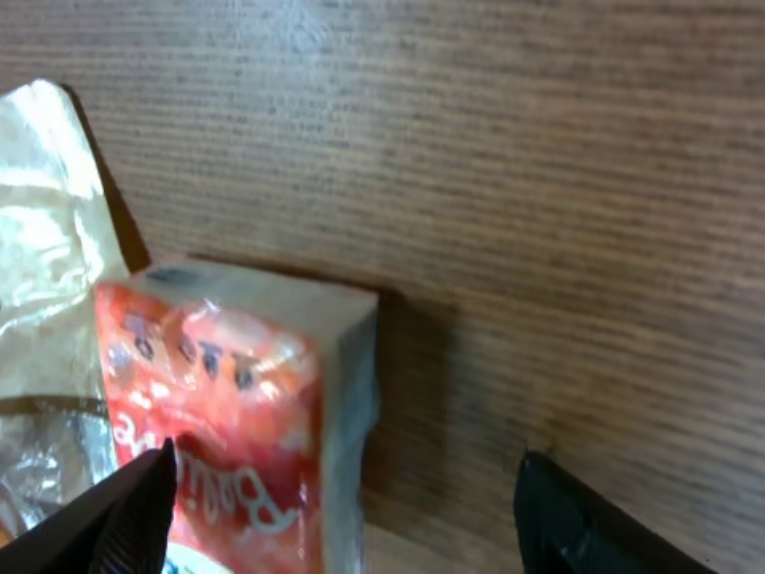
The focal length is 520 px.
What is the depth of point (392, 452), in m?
0.114
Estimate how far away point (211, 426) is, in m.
0.089
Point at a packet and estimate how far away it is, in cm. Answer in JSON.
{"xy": [238, 345], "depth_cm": 8.3}
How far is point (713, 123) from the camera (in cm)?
6.7
